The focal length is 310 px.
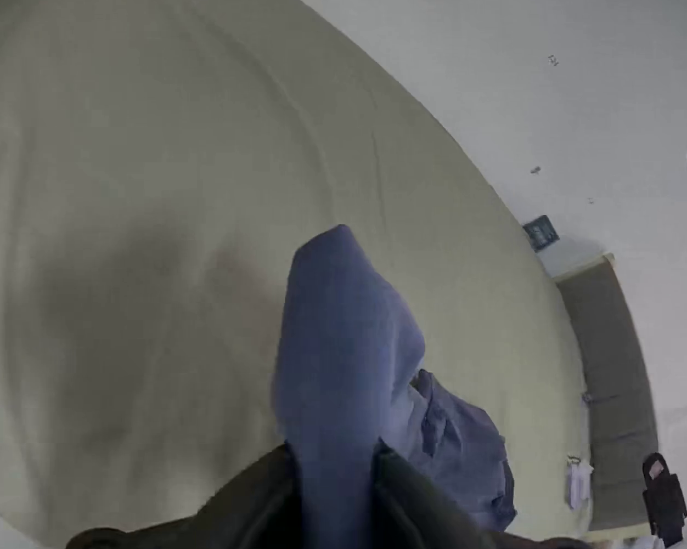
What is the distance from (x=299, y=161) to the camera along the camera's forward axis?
1.181ft

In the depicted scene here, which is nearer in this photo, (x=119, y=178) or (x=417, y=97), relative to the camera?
(x=119, y=178)

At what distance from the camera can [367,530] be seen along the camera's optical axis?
0.225 ft

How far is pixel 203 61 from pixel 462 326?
0.530m

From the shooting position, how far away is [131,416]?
0.153 metres

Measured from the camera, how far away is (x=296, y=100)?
426 mm

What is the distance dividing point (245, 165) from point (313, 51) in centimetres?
48.6

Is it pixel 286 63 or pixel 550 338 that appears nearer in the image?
pixel 286 63

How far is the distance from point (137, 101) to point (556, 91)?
1.130 metres

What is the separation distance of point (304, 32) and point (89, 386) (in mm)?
859

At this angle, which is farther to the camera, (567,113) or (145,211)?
(567,113)

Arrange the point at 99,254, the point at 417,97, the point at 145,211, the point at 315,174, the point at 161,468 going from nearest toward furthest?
the point at 161,468 → the point at 99,254 → the point at 145,211 → the point at 315,174 → the point at 417,97

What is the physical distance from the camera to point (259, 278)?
0.851ft

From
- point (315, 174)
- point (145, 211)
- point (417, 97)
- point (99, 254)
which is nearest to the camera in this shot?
point (99, 254)

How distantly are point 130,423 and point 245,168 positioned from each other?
0.840 ft

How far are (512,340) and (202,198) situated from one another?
57.2 centimetres

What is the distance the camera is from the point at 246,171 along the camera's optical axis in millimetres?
303

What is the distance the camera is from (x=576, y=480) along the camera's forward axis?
0.537 meters

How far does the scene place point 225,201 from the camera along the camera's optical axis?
0.272 m

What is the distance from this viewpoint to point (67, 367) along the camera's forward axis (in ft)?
0.452

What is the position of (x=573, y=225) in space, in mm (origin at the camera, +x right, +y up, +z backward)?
(995, 234, -1109)

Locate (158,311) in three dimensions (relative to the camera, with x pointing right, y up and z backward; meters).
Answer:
(-0.131, -0.024, -0.194)

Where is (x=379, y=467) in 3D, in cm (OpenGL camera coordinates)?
(1.1, -5.6, -7.9)
